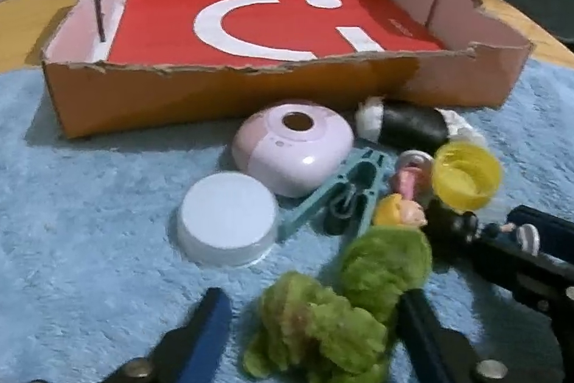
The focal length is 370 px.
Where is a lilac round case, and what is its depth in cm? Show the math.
Location: (293, 148)
Endpoints: (250, 116), (335, 173)
Apparent span = sqrt((335 - 250)^2 + (173 - 116)^2) = 102 px
Real span: about 4.3 cm
Distance = focal length * real span / apparent span = 370 * 4.3 / 102 = 15.6 cm
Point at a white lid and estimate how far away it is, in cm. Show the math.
Location: (229, 224)
Endpoints: (175, 219), (278, 219)
Apparent span = 278 - 175 = 103 px
Real span: about 3.9 cm
Distance = focal length * real span / apparent span = 370 * 3.9 / 103 = 14.0 cm
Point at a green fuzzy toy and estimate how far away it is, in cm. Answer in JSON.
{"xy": [332, 328], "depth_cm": 10.1}
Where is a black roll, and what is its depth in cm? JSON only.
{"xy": [411, 124], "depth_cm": 17.7}
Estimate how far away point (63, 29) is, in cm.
14.0
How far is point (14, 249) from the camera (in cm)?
11.6
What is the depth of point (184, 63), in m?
0.207
